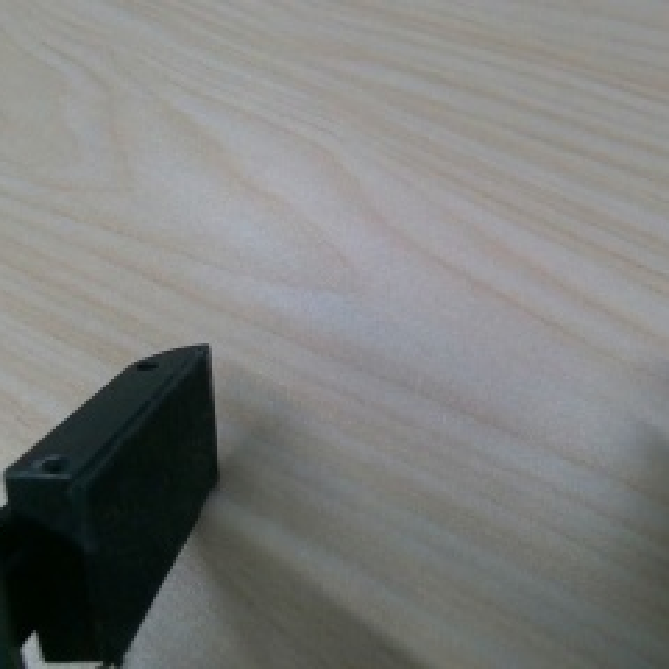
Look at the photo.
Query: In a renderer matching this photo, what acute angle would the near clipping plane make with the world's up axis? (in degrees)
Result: 61
